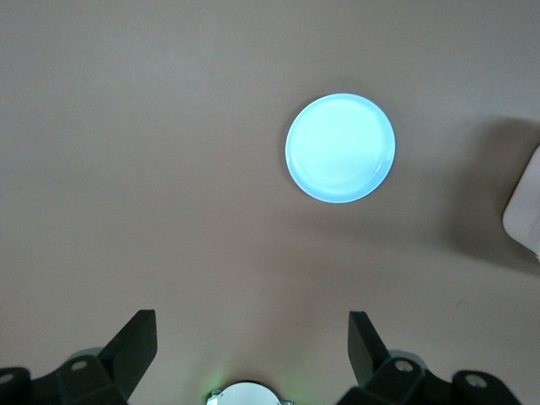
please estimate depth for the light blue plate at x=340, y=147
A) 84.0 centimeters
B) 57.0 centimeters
B
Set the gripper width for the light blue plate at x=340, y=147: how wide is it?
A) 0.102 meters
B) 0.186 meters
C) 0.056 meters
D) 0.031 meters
B
